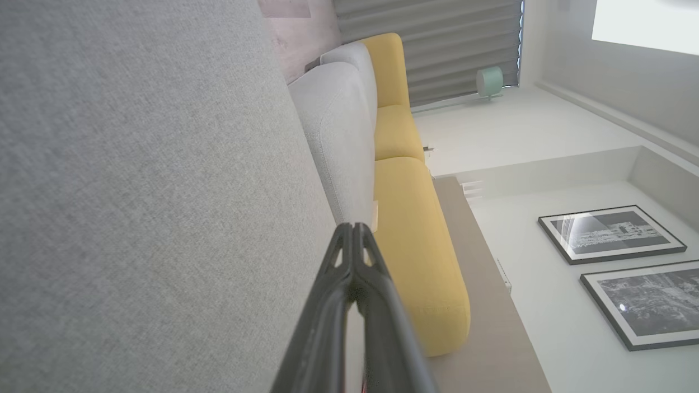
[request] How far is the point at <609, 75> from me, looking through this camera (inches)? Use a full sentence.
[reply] Relative to the camera, the point at <609, 75> sits at a depth of 91.5 inches.
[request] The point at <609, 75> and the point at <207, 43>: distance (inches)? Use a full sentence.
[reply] The Euclidean distance from the point at <609, 75> to the point at <207, 43> measures 131.5 inches.
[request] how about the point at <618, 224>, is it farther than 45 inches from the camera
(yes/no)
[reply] yes
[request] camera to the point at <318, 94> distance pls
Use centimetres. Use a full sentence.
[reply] The z-distance from the camera to the point at <318, 94> is 84.7 centimetres.
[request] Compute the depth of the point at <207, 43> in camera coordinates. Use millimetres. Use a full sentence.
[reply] The camera sees the point at <207, 43> at a depth of 210 millimetres.
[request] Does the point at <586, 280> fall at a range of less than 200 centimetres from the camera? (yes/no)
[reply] yes
